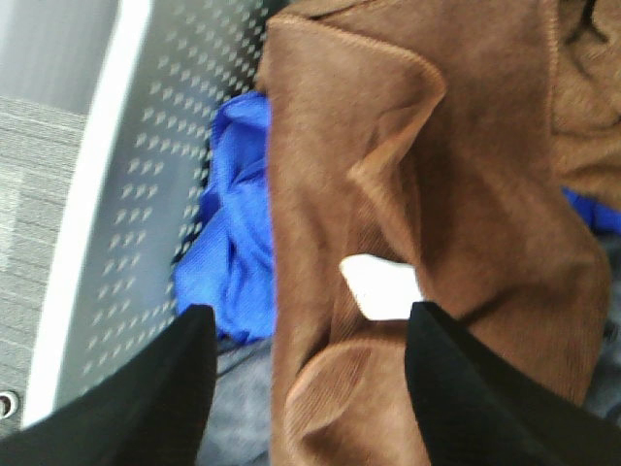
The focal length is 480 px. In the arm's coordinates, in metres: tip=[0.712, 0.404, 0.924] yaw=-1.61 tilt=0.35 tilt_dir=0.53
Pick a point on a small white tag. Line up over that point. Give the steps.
Small white tag: at (380, 285)
Spot straight below the gripper: (340, 278)
Offset right in the image ≈ 0.016 m
Offset up in the image ≈ -0.001 m
Image right, in the arm's axes = (cos(yaw), sin(yaw)) = (cos(-1.61), sin(-1.61)) = (-0.039, -0.999)
Image up, in the arm's axes = (-sin(yaw), cos(yaw)) = (0.999, -0.039)
Move = offset right · image right + offset up · image up = 0.016 · (-0.039, -0.999) + (-0.001) · (0.999, -0.039) = (-0.002, -0.016) m
New position = tip + move = (0.712, 0.404) + (-0.002, -0.016) = (0.710, 0.388) m
Distance to move = √((-0.002)² + (-0.016)²) = 0.016 m
Lined up before the move (within 0.02 m)? 0.016 < 0.02, so yes
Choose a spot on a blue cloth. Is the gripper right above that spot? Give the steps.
Blue cloth: at (233, 242)
Spot straight below the gripper: (340, 278)
Offset right in the image ≈ -0.062 m
Offset up in the image ≈ 0.007 m
Image right, in the arm's axes = (cos(yaw), sin(yaw)) = (cos(-1.61), sin(-1.61)) = (-0.039, -0.999)
Image up, in the arm's axes = (-sin(yaw), cos(yaw)) = (0.999, -0.039)
Move = offset right · image right + offset up · image up = -0.062 · (-0.039, -0.999) + 0.007 · (0.999, -0.039) = (0.009, 0.062) m
New position = tip + move = (0.712, 0.404) + (0.009, 0.062) = (0.721, 0.466) m
Distance to move = √(0.009² + 0.062²) = 0.063 m
Lined up (within 0.02 m)? 0.063 ≥ 0.02, so no
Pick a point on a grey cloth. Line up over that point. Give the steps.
Grey cloth: at (244, 409)
Spot straight below the gripper: (340, 278)
Offset right in the image ≈ -0.050 m
Offset up in the image ≈ -0.075 m
Image right, in the arm's axes = (cos(yaw), sin(yaw)) = (cos(-1.61), sin(-1.61)) = (-0.039, -0.999)
Image up, in the arm's axes = (-sin(yaw), cos(yaw)) = (0.999, -0.039)
Move = offset right · image right + offset up · image up = -0.050 · (-0.039, -0.999) + (-0.075) · (0.999, -0.039) = (-0.073, 0.053) m
New position = tip + move = (0.712, 0.404) + (-0.073, 0.053) = (0.639, 0.457) m
Distance to move = √((-0.073)² + 0.053²) = 0.090 m
Lined up before the move (within 0.02 m)? 0.090 ≥ 0.02, so no
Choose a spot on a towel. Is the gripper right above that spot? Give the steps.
Towel: at (389, 165)
Spot straight below the gripper: (340, 278)
Offset right in the image ≈ 0.018 m
Offset up in the image ≈ 0.045 m
Image right, in the arm's axes = (cos(yaw), sin(yaw)) = (cos(-1.61), sin(-1.61)) = (-0.039, -0.999)
Image up, in the arm's axes = (-sin(yaw), cos(yaw)) = (0.999, -0.039)
Move = offset right · image right + offset up · image up = 0.018 · (-0.039, -0.999) + 0.045 · (0.999, -0.039) = (0.044, -0.020) m
New position = tip + move = (0.712, 0.404) + (0.044, -0.020) = (0.756, 0.384) m
Distance to move = √(0.044² + (-0.020)²) = 0.048 m
Lined up (within 0.02 m)? 0.048 ≥ 0.02, so no
